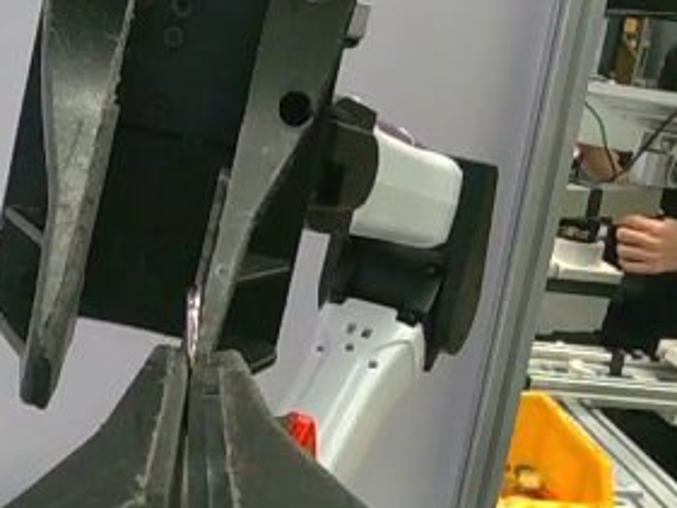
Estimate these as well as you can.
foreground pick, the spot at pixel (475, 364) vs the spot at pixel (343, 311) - The spot at pixel (343, 311)
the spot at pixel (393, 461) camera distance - 0.849 m
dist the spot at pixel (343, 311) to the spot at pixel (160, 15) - 0.377 m
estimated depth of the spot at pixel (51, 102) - 0.197 m
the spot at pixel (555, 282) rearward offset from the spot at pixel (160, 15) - 1.702 m
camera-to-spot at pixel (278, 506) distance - 0.084 m
